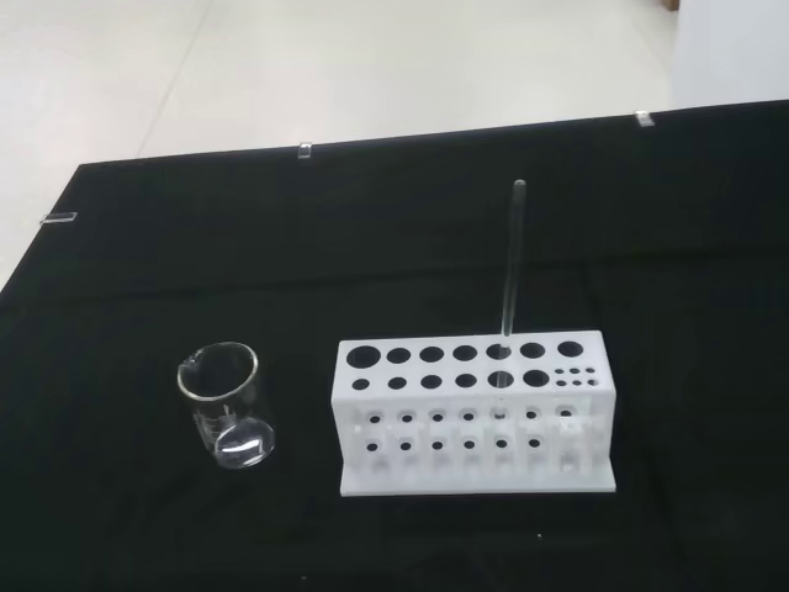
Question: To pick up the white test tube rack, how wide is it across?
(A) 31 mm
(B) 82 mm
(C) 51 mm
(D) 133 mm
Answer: D

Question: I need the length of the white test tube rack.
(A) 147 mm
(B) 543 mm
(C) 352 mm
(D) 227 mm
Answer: D

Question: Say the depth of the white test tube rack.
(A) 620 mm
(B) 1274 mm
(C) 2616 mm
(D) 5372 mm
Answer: A

